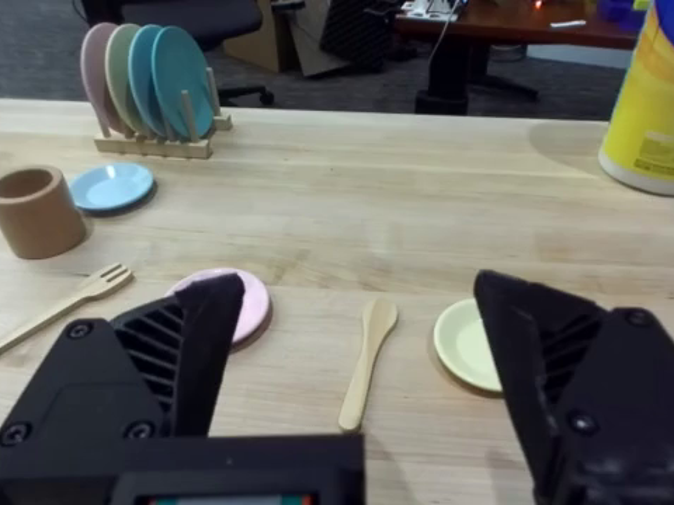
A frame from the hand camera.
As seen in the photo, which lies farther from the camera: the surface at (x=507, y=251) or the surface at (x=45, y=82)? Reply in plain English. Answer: Farther: the surface at (x=45, y=82)
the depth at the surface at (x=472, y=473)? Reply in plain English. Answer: It's 28.9cm away.
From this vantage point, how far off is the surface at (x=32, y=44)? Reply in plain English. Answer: It's 318.4cm away.
